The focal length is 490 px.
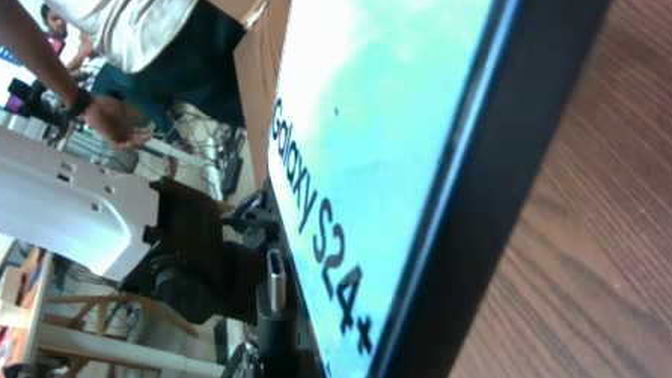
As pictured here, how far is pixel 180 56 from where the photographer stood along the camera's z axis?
3.173ft

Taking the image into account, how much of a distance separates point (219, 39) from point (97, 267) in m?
0.744

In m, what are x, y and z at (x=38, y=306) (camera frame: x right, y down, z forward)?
(-0.920, 0.364, 1.423)

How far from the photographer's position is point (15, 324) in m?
1.500

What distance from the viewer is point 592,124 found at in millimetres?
308

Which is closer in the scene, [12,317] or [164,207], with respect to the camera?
[164,207]

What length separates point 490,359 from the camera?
0.297 meters

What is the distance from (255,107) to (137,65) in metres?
0.400

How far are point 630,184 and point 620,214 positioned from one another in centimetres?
1.8

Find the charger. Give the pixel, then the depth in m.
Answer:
(277,282), 0.089 m

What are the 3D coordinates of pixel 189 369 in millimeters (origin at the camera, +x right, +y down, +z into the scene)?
(-680, 836, 2195)

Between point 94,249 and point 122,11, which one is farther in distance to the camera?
point 122,11

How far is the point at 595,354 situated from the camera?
0.258m

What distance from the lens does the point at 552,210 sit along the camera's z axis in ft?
1.003

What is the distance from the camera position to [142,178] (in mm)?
348

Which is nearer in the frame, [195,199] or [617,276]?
[617,276]

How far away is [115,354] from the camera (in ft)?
6.647

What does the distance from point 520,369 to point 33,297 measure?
5.315 feet
